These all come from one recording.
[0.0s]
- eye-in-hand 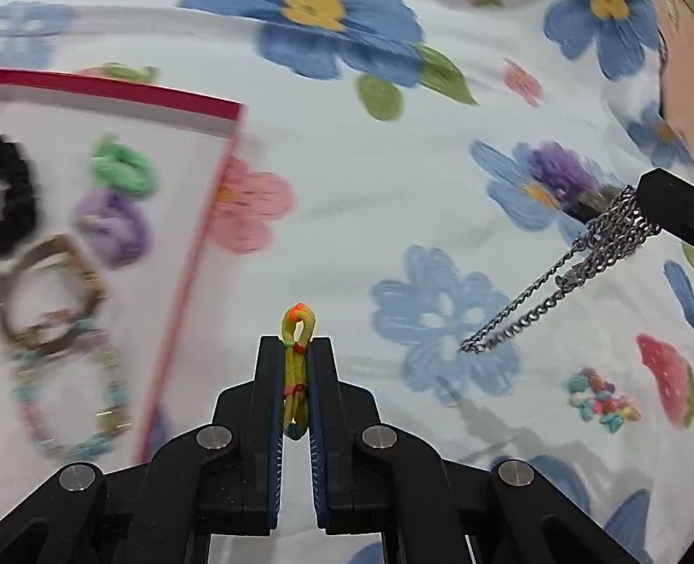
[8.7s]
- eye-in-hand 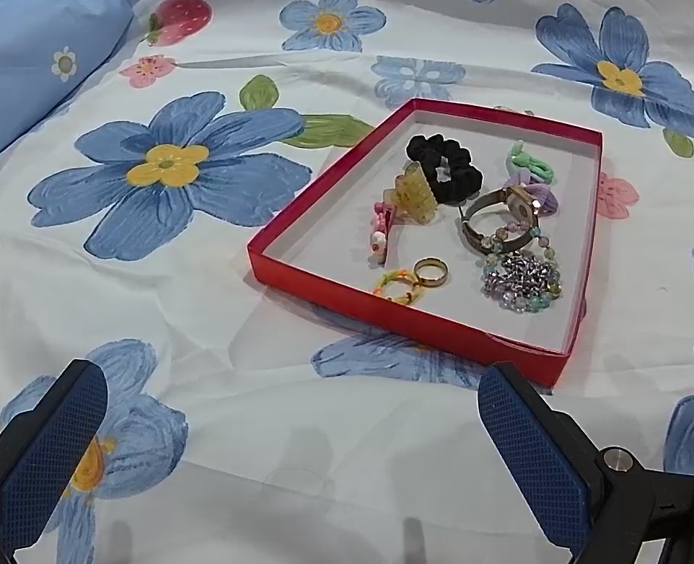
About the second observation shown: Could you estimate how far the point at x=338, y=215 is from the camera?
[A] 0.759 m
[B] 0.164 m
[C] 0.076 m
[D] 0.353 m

[D]

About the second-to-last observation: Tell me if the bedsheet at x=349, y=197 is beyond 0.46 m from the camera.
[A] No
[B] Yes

[A]

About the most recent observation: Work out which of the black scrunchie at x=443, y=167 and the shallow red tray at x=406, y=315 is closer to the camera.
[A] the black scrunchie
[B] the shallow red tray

[B]

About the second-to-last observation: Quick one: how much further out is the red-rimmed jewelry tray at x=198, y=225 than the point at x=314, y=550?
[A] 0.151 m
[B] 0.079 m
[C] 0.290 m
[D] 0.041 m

[B]

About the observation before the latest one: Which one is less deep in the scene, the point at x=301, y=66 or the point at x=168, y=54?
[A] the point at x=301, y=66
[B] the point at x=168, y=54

[B]

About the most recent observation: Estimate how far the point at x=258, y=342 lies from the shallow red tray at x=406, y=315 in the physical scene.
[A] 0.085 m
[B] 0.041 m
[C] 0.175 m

[A]

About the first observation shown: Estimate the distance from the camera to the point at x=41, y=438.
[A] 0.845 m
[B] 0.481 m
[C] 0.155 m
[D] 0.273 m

[C]

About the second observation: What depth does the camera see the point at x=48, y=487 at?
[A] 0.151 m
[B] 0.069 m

[B]

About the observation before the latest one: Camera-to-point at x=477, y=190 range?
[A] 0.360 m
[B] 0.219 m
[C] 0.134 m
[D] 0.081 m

[A]

